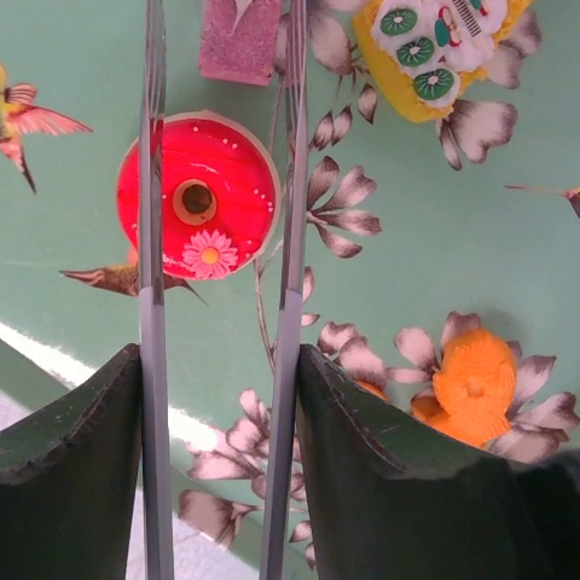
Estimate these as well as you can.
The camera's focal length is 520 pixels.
Q1. Sideways, where's the tray located at <481, 248> compared to the fingertips in centimetres?
A1. Right 11.7 centimetres

Q2. Please estimate how far the tray located at <481, 248> lies ahead of the gripper tips along its pointing axis. Measure in centimetres.
A2. Approximately 8.0 centimetres

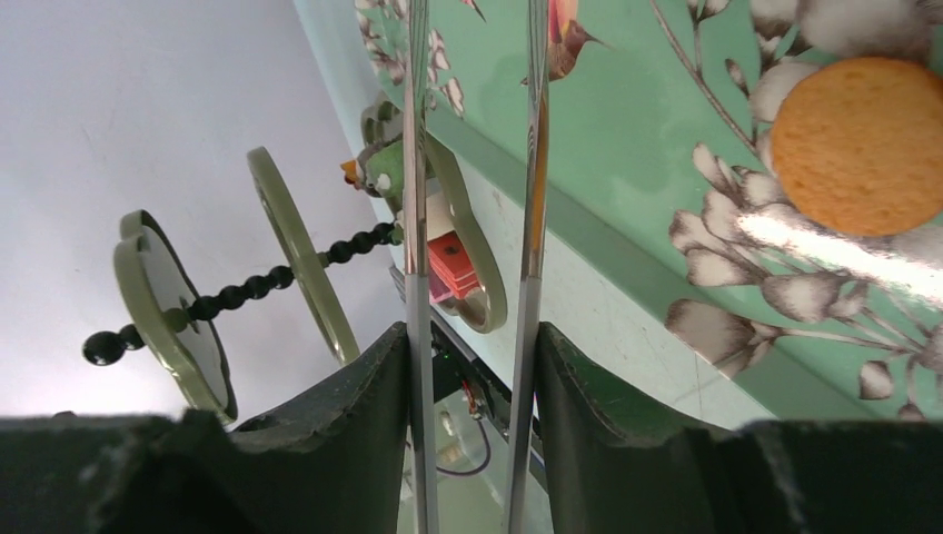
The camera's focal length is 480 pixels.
Q3. Sideways, where's the orange pastry located at <855, 134> compared to the fingertips in centimetres?
A3. Right 9.2 centimetres

Q4. Please estimate how far the orange pastry located at <855, 134> lies ahead of the gripper tips along its pointing axis. Measure in centimetres.
A4. Approximately 1.6 centimetres

